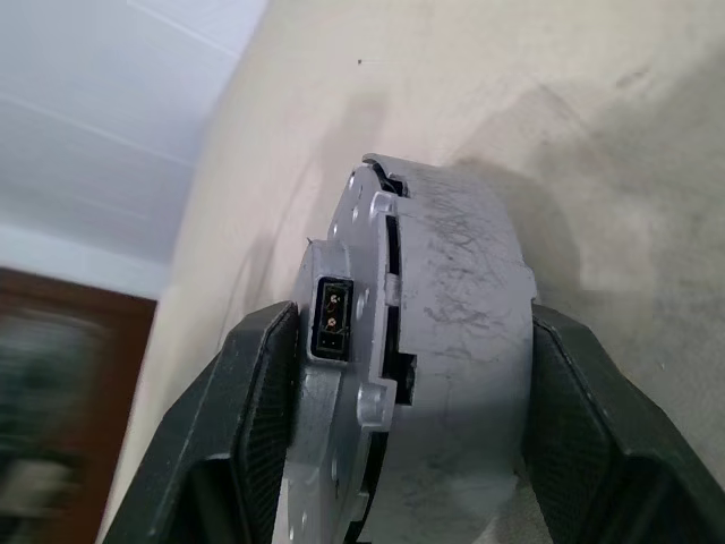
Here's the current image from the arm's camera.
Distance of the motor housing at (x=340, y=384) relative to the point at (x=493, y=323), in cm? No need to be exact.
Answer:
roughly 3 centimetres
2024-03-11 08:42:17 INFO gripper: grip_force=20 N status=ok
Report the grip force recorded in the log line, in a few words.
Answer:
20 N
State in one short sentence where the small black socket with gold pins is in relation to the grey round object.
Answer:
The black socket is on the side of the grey round object.
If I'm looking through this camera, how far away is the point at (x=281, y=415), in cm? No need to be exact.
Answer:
Close to 8 centimetres.
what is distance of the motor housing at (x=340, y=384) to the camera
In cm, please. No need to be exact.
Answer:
Roughly 9 centimetres from the viewpoint.
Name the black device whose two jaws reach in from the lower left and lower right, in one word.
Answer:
Gripper
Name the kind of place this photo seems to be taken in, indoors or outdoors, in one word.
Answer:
Indoors
